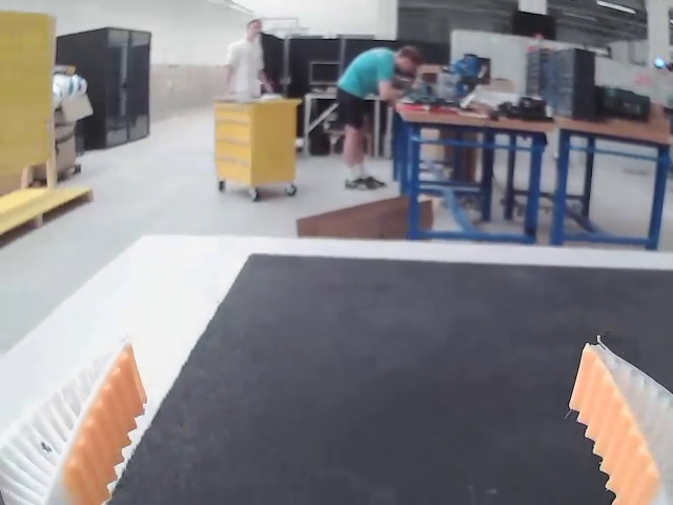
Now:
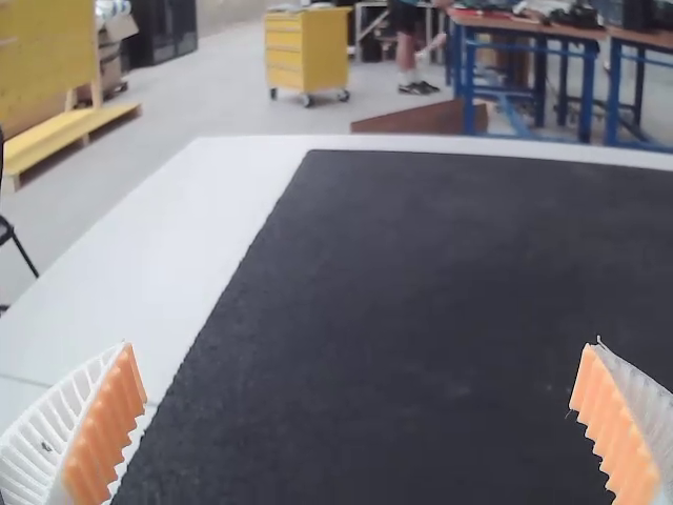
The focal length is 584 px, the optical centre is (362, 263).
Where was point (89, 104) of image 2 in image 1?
[44, 184]
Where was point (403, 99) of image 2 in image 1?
[349, 194]
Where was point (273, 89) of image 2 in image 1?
[222, 182]
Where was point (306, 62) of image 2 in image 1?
[254, 155]
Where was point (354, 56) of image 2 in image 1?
[302, 149]
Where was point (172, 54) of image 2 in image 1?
[125, 138]
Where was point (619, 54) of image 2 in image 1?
[568, 145]
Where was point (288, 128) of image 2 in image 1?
[235, 223]
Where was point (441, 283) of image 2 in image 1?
[375, 392]
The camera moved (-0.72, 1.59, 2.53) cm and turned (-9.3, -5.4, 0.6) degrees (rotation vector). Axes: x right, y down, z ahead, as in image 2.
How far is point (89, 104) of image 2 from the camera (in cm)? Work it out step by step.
Same point in image 1: (44, 184)
Lens distortion: too large to triangulate
Depth ~ 499.2 cm
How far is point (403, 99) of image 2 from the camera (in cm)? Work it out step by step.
Same point in image 1: (349, 194)
Lens distortion: small
Without the rotation = (349, 194) rotated by (9.3, 5.4, -0.6) degrees = (403, 95)
Parallax in y = 95 - 99 = -4 px, too small to triangulate
Depth ~ 481.3 cm
